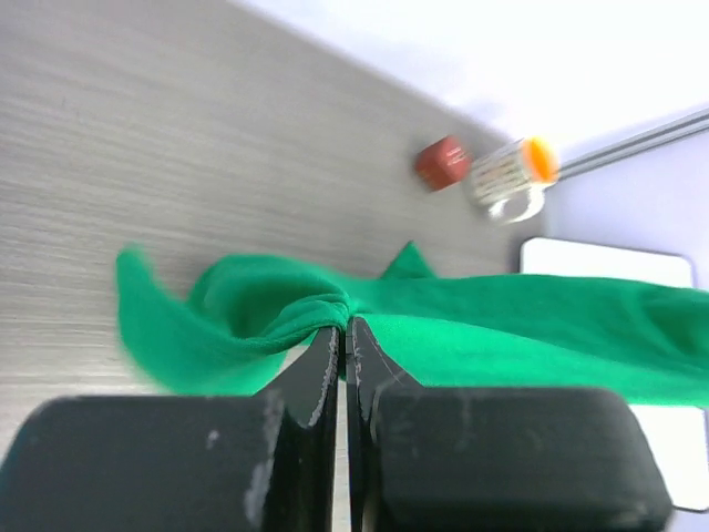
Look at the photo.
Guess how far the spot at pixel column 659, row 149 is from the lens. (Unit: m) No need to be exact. about 0.83 m
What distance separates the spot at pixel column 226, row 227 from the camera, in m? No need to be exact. about 0.49 m
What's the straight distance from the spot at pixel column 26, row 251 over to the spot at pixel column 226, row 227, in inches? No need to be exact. about 7 in
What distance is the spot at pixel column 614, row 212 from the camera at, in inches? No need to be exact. about 35 in
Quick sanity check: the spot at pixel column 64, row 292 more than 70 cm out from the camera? no
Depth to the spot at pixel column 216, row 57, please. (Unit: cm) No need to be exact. about 52 cm
